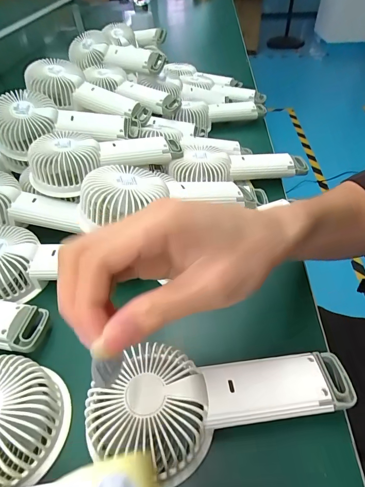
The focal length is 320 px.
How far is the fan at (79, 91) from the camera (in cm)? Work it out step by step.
Endpoints: (34, 61), (142, 125)
Real size ≈ 18.6 cm
Apparent size = √((142 - 34)² + (125 - 61)²) = 126 px
Depth = focal length · real size / apparent size = 320 · 18.6 / 126 = 47.2 cm
